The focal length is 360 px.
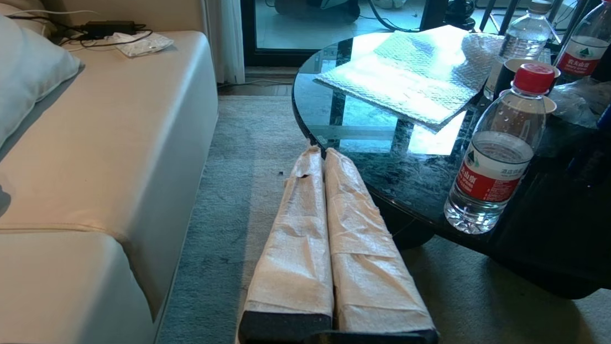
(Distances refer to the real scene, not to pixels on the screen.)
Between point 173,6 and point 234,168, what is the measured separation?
1.785 ft

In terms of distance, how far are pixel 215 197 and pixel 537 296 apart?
935mm

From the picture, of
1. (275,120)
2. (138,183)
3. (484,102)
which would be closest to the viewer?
(138,183)

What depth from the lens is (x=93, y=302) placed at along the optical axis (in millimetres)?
402

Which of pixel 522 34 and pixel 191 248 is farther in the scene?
pixel 191 248

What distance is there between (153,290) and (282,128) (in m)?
0.997

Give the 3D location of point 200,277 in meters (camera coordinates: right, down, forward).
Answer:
(-0.273, 0.273, 0.903)

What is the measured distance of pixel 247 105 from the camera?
1637 mm

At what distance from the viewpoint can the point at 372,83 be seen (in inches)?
32.74

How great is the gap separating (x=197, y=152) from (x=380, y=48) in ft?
1.858

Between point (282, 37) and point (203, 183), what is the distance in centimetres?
132.1

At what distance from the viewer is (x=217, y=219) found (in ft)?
3.497

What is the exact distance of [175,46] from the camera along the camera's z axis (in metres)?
0.955

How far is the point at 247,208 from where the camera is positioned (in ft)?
3.632

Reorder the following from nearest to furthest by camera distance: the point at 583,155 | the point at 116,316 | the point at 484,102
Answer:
1. the point at 116,316
2. the point at 583,155
3. the point at 484,102

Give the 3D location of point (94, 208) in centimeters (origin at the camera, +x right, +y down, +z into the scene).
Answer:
(-30.7, 5.3, 50.1)

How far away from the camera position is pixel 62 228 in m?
0.472

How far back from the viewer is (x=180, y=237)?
0.723 metres

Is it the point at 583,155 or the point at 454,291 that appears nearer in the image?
the point at 583,155

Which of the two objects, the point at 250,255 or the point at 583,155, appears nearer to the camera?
the point at 583,155

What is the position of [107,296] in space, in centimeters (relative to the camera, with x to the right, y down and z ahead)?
(-24.9, 15.6, 43.0)

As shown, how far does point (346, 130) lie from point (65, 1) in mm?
913

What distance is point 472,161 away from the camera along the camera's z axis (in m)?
0.425
